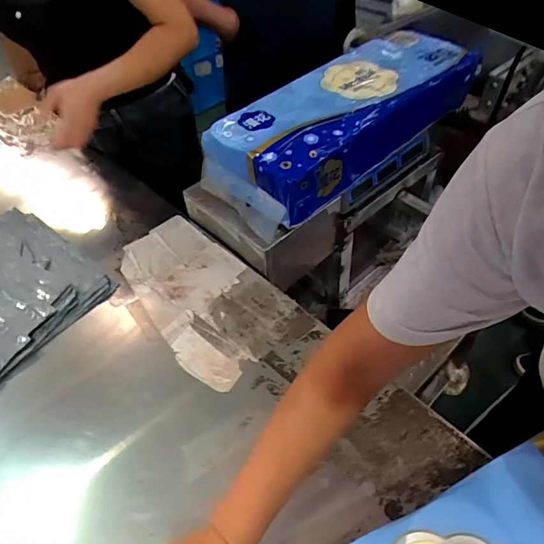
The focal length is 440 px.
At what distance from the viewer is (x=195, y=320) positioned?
0.743m

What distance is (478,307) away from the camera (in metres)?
0.331

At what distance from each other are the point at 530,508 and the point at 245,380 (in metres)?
0.383

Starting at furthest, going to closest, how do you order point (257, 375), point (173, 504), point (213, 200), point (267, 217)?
point (213, 200) → point (267, 217) → point (257, 375) → point (173, 504)

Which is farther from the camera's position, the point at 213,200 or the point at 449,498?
the point at 213,200

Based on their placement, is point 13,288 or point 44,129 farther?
point 44,129

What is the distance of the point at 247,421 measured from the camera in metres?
0.623

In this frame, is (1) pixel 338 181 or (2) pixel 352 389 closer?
(2) pixel 352 389

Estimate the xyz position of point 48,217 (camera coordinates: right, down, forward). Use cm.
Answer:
(-83.5, -20.3, 162.7)

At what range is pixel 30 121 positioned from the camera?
1203 mm

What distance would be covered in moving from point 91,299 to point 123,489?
343 millimetres

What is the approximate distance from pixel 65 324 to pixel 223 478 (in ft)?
1.256

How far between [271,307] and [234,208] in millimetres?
205

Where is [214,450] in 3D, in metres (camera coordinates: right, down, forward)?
(-0.079, 0.244, 0.597)

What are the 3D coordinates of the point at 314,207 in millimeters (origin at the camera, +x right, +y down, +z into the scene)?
(75, -114, 770)

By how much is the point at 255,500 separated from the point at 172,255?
52.5cm

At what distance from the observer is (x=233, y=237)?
0.822 metres

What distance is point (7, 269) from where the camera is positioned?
82.0 cm

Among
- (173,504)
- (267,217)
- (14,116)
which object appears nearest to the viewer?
(173,504)

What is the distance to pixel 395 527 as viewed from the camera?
1.402 ft

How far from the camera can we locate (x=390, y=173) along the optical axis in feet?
3.137

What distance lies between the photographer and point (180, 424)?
2.027 feet

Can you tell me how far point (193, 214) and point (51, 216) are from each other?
97.5 cm
